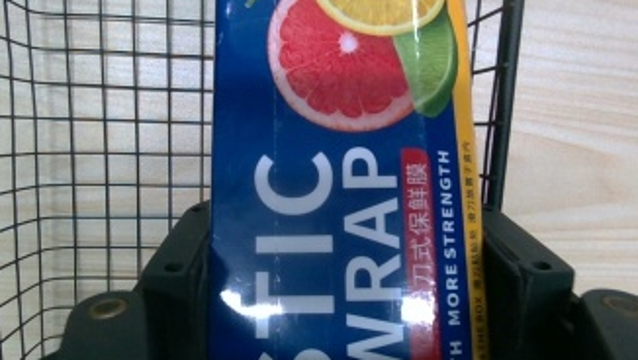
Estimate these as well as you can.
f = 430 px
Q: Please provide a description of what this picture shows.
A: A blue box printed with citrus fruit is positioned between the dark jaws of a gripper, above a black wire basket on a light wood-grain surface.
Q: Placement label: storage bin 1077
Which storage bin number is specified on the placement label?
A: The placement label specifies storage bin 1077.
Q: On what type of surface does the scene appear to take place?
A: A light wood-grain surface
Q: Is the distance from the camera to the table seen at (617, 114) greater than the distance to the surface at (447, 155)?
A: Yep
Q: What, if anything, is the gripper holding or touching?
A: The gripper appears to be holding a blue box of plastic wrap.
